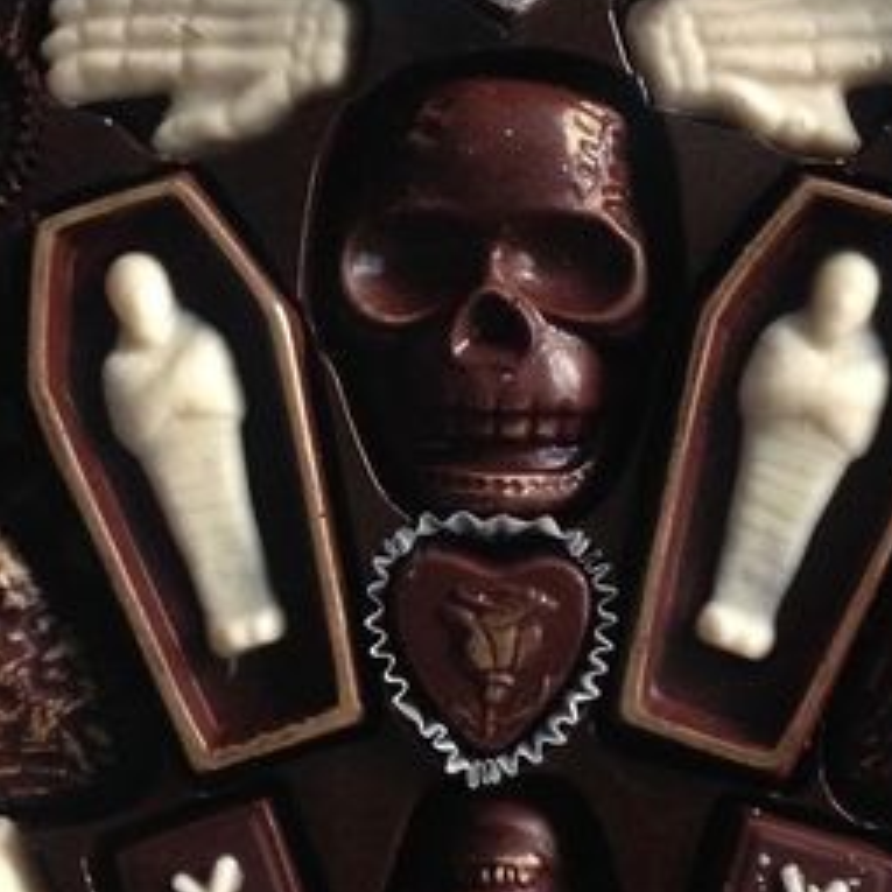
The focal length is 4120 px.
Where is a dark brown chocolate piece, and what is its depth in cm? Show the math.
Position in the image: (858, 498)
Edges: (704, 750), (886, 197)
Size in the image = √((886 - 704)² + (750 - 197)²) = 582 px
Physical size ≈ 6.8 cm
Depth = focal length · physical size / size in the image = 4120 · 6.8 / 582 = 48.1 cm
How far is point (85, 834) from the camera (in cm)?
48.5
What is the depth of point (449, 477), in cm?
47.9
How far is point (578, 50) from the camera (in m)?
0.484
